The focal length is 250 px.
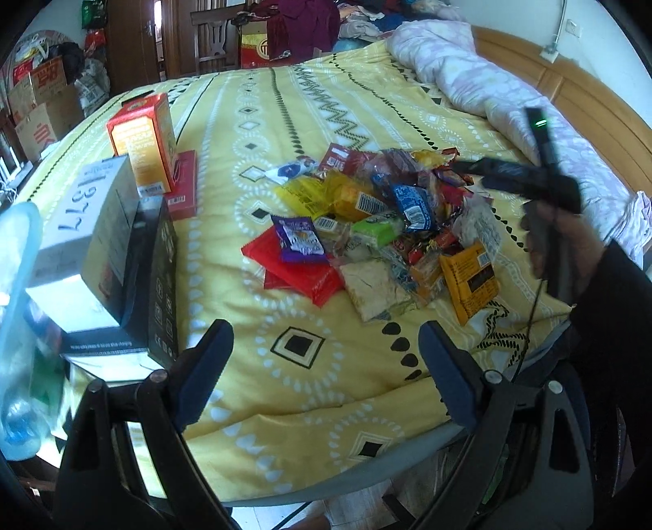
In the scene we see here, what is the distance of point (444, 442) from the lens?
6.70 inches

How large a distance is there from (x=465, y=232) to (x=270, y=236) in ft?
0.823

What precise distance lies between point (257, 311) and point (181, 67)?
204.4 cm

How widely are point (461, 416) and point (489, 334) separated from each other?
221mm

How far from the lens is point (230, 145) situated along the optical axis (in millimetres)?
414

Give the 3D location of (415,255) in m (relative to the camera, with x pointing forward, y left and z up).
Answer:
(0.262, -0.101, 0.006)

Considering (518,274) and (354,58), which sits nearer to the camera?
(518,274)

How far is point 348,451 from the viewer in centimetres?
16.6

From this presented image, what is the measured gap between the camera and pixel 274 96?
604mm

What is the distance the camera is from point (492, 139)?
0.514m

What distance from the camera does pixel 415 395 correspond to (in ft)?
0.617

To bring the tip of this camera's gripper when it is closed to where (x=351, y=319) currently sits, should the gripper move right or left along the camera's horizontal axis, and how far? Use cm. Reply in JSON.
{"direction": "right", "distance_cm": 2.7}

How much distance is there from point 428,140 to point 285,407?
0.602 m

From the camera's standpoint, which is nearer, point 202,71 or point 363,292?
point 363,292

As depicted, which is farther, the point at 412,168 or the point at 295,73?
the point at 295,73

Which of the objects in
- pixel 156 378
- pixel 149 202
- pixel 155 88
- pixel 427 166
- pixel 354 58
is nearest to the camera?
pixel 156 378

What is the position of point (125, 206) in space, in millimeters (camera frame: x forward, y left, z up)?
(173, 181, 49)

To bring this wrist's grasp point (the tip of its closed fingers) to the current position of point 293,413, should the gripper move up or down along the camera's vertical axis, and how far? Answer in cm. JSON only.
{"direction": "down", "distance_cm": 9.0}

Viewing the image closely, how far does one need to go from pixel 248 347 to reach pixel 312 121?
0.498 m

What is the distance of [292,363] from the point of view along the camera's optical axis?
19.9 centimetres

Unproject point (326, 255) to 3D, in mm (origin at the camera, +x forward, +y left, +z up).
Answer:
(270, -4, 5)

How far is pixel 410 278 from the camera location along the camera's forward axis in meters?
0.259

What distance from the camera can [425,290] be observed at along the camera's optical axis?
0.247 meters

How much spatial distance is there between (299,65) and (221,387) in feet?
4.143

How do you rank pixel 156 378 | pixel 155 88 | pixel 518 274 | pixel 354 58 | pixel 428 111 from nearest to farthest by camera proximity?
1. pixel 156 378
2. pixel 518 274
3. pixel 428 111
4. pixel 155 88
5. pixel 354 58

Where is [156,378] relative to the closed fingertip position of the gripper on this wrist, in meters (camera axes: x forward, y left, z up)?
(-0.067, 0.056, -0.005)

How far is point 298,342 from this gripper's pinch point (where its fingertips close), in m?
0.092
